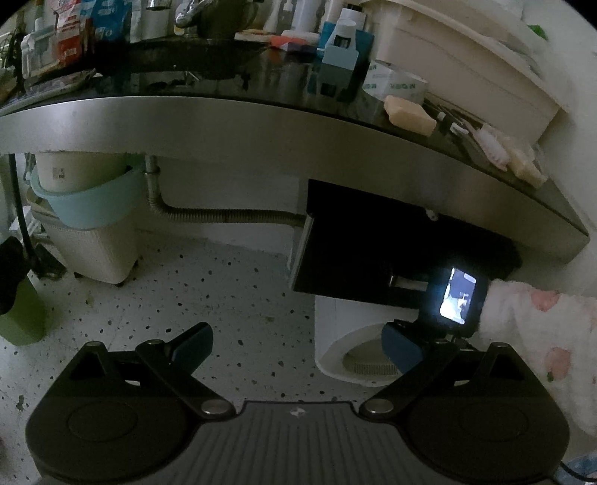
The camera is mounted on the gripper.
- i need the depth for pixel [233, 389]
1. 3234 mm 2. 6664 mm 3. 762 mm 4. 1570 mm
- 3.
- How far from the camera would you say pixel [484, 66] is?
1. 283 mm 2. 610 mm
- 1.
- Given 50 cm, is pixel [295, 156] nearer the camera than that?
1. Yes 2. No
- 1.
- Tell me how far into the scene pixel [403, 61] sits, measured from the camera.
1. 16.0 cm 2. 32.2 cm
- 2.
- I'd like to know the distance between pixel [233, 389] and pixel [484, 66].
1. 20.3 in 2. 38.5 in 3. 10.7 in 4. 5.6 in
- 2.
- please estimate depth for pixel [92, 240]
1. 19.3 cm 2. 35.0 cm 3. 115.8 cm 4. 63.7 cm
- 4.
